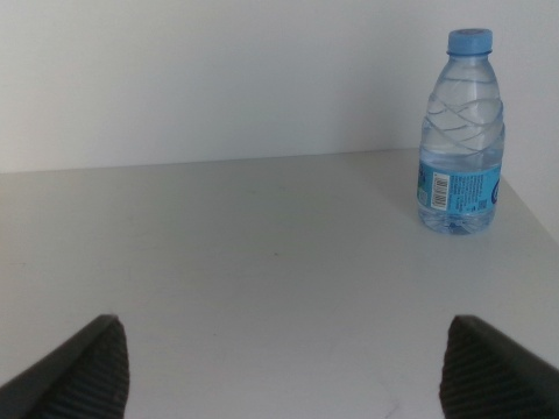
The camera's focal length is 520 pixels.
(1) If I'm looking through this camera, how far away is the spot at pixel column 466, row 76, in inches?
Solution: 15.9in
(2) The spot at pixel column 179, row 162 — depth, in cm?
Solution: 65.4cm
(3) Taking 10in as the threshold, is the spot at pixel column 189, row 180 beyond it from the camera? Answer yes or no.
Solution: yes
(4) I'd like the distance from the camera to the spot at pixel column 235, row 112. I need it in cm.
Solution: 62.0cm
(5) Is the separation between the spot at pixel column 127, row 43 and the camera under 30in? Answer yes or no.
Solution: yes
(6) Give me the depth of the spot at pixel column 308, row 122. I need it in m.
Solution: 0.629m
